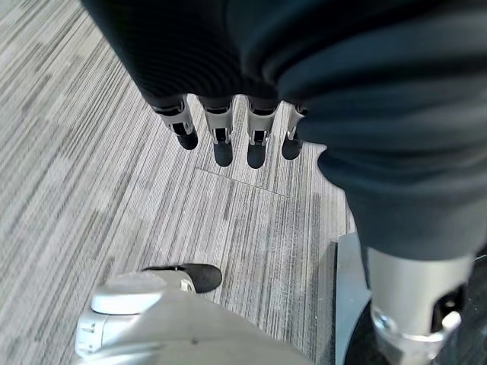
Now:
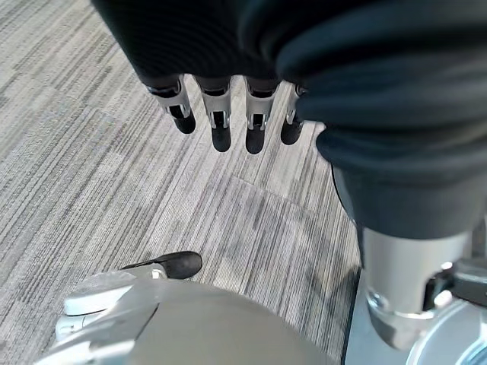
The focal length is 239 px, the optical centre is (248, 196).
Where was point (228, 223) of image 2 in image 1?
[197, 217]
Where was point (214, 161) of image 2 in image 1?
[174, 156]
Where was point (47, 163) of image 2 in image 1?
out of view
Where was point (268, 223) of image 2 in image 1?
[239, 211]
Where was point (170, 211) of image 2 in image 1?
[132, 212]
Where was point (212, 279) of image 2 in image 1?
hidden
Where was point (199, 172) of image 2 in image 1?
[159, 169]
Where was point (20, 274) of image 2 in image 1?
out of view
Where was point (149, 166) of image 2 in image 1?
[103, 169]
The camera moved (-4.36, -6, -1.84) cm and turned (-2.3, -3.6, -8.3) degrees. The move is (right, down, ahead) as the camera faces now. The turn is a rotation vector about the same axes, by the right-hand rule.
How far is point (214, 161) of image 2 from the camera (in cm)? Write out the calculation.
In image 1: (174, 156)
Lens distortion: small
Without the rotation = (174, 156) rotated by (2.3, 3.6, 8.3) degrees = (197, 138)
Shift in y = 138 − 161 = -23 px
Pixels from centre = 138 − 196 = -58 px
Depth = (focal length × move down − pixels from centre × move ahead) / shift = (239 × (-6) − (-58) × (-1.84)) / (-23) = (-1434 − 106.72) / (-23) = -1540.72 / (-23) = 67.0 cm
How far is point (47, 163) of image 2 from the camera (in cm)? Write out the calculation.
In image 1: out of view, so can't triangulate
Depth ≈ 54.8 cm
